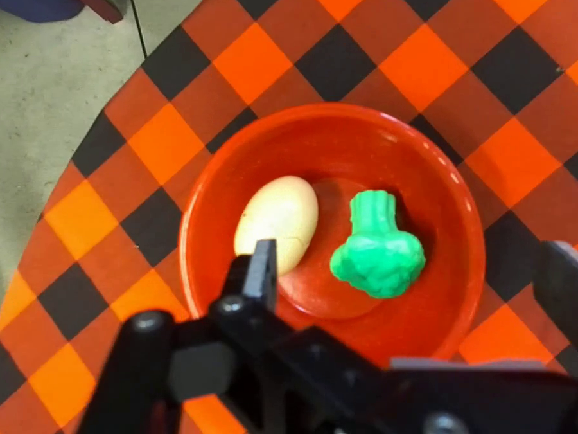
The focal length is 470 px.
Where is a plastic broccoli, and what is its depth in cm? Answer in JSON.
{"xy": [379, 261], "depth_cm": 24.4}
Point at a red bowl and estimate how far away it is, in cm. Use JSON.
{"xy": [336, 143], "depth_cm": 27.3}
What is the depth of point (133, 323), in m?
0.107
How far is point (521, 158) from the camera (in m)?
0.287
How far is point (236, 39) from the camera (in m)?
0.319
